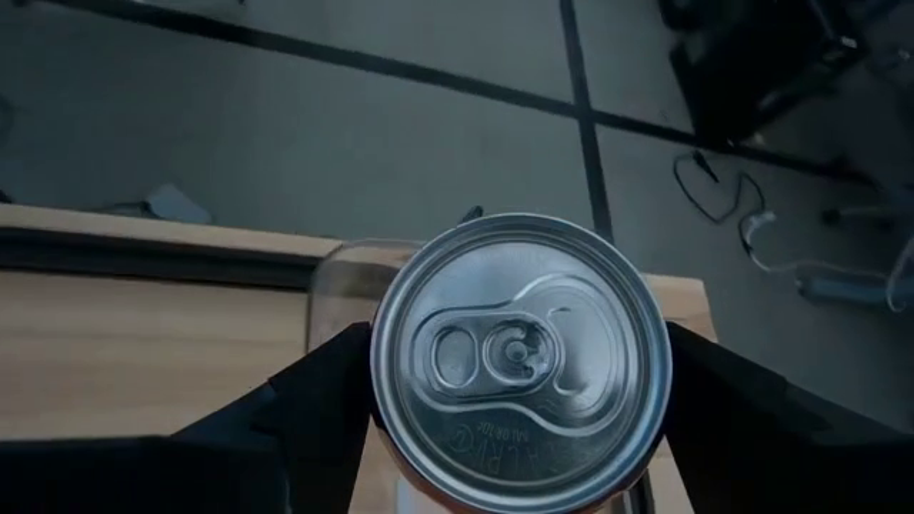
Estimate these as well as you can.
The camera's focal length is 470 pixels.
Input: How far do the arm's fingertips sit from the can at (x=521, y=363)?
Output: About 2.1 centimetres from the can at (x=521, y=363).
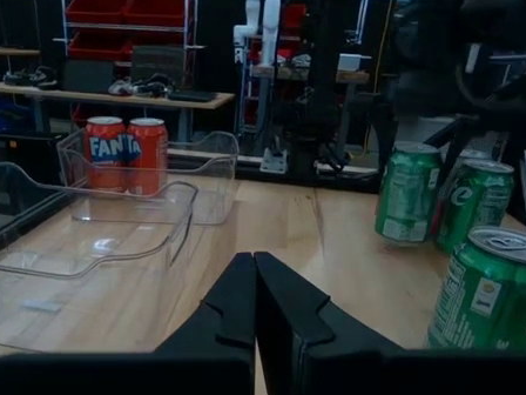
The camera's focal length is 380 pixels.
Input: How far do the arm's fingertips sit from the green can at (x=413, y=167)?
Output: About 43.2 centimetres from the green can at (x=413, y=167).
